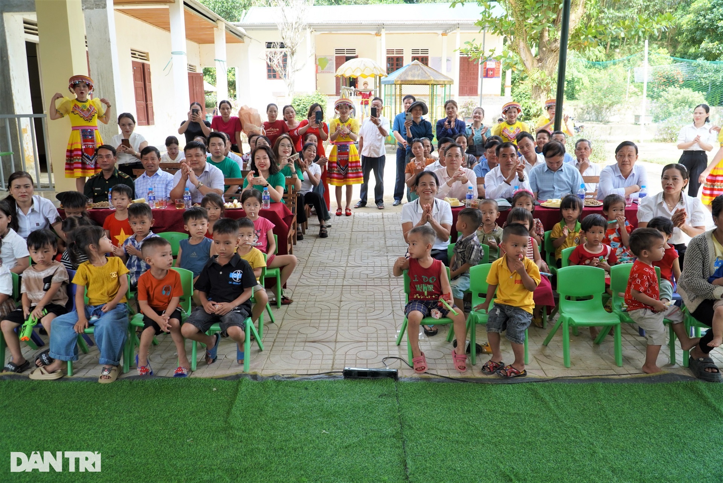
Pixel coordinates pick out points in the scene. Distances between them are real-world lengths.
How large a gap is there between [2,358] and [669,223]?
4.82 meters

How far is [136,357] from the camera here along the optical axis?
3953 mm

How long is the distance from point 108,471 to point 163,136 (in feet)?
41.0

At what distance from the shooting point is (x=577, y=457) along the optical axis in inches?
111

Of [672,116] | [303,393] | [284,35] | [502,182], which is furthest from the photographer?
[284,35]

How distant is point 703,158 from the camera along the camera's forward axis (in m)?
8.09

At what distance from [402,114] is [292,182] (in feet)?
11.1

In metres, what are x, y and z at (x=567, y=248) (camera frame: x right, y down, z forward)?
(1.63, 0.06, 4.44)

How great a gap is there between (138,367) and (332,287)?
6.85 ft

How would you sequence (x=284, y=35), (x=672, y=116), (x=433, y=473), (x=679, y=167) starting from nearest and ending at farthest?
(x=433, y=473), (x=679, y=167), (x=672, y=116), (x=284, y=35)

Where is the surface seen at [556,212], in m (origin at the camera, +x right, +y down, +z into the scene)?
(1.75, -0.26, 5.04)

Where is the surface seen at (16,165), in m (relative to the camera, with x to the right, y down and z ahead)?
(-5.60, -1.23, 9.11)

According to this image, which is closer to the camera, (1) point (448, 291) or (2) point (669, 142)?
(1) point (448, 291)

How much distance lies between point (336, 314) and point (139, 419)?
6.33 ft

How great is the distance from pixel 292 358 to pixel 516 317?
1.55 meters

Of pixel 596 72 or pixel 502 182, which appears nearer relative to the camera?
pixel 502 182

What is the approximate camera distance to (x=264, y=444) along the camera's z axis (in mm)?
2930

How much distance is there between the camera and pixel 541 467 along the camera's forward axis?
274cm

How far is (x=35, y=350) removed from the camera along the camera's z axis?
413 centimetres

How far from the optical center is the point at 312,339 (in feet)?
13.9

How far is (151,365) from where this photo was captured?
3850mm

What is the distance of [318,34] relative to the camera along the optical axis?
72.6 ft

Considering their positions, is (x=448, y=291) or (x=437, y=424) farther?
(x=448, y=291)
